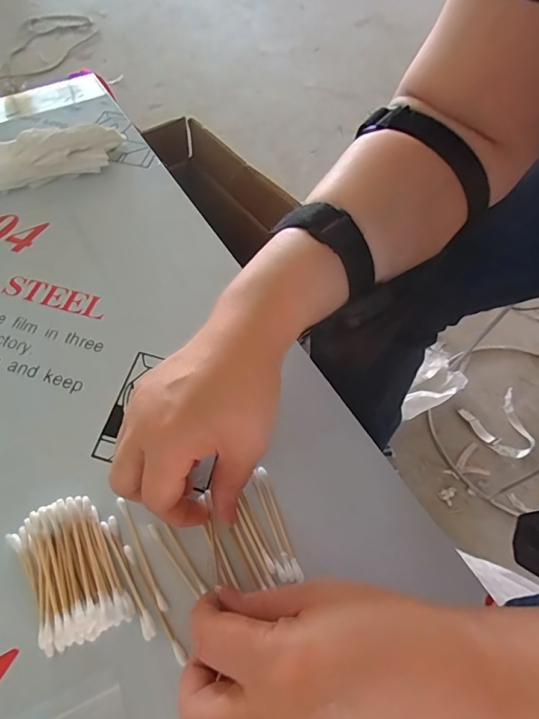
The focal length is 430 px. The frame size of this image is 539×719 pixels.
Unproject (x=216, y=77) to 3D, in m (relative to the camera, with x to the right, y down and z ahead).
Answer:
(-0.189, -0.933, 1.418)

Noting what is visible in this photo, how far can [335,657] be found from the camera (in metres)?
0.178

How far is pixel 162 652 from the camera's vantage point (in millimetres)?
224

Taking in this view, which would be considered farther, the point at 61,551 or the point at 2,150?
the point at 2,150

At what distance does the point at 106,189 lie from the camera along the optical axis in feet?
1.427

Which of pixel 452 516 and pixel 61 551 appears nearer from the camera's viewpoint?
pixel 61 551

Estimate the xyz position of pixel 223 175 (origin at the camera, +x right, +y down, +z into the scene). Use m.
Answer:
(-0.070, -0.256, 0.596)

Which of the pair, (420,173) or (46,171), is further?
(46,171)

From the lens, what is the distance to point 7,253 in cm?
37.2

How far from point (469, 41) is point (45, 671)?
1.388 feet

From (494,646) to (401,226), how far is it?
0.226 metres

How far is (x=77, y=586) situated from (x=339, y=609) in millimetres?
143

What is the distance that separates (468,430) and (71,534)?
752mm

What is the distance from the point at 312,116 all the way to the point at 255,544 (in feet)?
4.328

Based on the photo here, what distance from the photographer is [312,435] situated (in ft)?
1.029

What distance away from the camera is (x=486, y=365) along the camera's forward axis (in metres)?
0.892

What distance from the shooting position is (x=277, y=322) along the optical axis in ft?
0.838

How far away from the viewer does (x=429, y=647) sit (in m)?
0.186

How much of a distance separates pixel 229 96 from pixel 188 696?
1.557 metres

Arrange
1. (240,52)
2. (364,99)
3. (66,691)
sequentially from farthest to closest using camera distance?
(240,52) → (364,99) → (66,691)

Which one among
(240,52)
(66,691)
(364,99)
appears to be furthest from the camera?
(240,52)

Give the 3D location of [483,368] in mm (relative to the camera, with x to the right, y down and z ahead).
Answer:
(407, 18, 888)

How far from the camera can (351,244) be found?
0.897 feet
